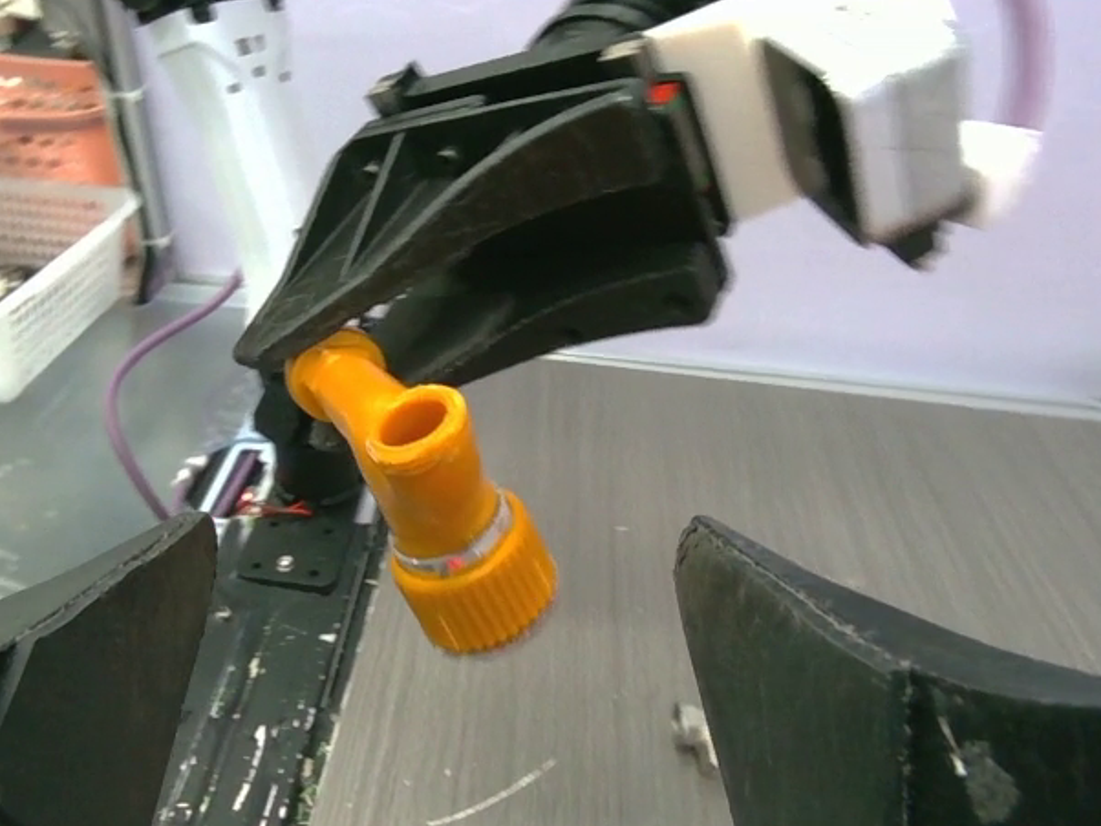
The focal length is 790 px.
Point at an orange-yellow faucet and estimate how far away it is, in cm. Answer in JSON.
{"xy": [472, 567], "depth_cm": 18.4}
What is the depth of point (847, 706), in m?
0.086
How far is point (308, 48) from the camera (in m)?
0.701
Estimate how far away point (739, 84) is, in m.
0.192
